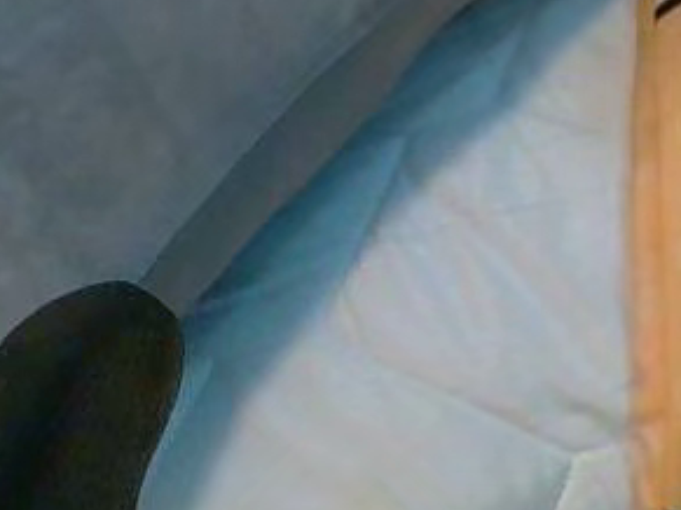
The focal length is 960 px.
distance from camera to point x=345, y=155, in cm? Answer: 35 cm
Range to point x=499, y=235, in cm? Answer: 32 cm
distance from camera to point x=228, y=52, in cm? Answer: 25 cm
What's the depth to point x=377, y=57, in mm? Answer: 294 mm
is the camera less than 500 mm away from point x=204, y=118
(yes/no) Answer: yes
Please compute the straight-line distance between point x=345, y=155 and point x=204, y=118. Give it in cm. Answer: 11 cm
